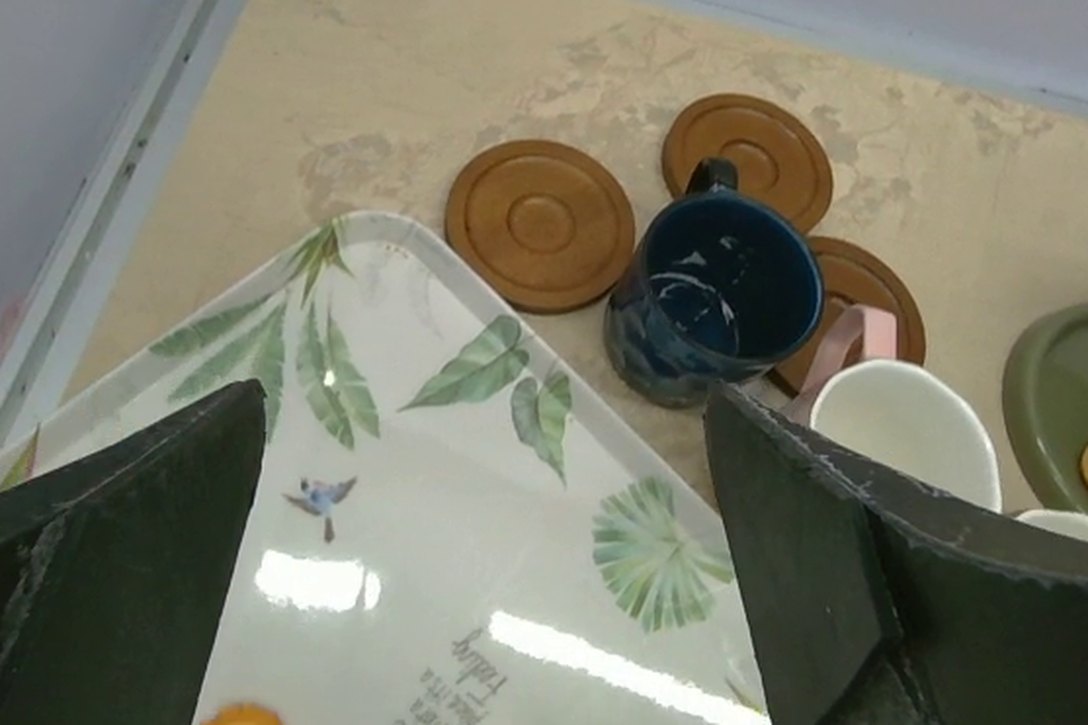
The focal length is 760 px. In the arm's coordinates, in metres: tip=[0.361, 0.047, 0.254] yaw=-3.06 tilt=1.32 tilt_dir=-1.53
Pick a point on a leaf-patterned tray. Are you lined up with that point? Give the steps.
Leaf-patterned tray: pixel (475, 557)
Going straight down, the gripper lands at: (427, 554)
Error right in the picture ≈ 0.022 m
Error up in the picture ≈ -0.001 m
Picture right, in the arm's axes = (cos(yaw), sin(yaw)) = (cos(-3.06), sin(-3.06)) = (-0.997, -0.082)
Picture up, in the arm's axes = (-sin(yaw), cos(yaw)) = (0.082, -0.997)
Move = error right × picture right + error up × picture up = 0.022 × (-0.997, -0.082) + (-0.001) × (0.082, -0.997) = (-0.022, -0.001) m
New position = tip + move = (0.361, 0.047) + (-0.022, -0.001) = (0.339, 0.046) m
Length of the move = √((-0.022)² + (-0.001)²) = 0.022 m
Lined up (within 0.02 m)? 0.022 ≥ 0.02, so no
